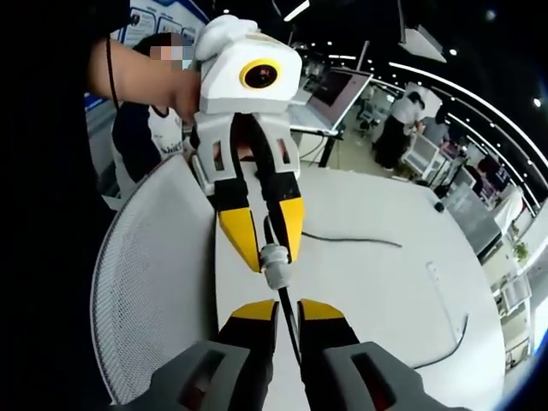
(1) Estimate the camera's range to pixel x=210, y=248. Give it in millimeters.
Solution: It's 344 mm away.
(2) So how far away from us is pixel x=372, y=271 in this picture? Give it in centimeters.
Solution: Looks like 37.0 cm.
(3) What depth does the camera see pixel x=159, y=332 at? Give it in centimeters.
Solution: 15.5 cm.
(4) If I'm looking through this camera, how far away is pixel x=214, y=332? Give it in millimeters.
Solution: Close to 237 mm.
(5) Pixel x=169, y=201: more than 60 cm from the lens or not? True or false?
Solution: False
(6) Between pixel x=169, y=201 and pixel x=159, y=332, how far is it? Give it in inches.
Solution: Around 8.0 in, point to point.
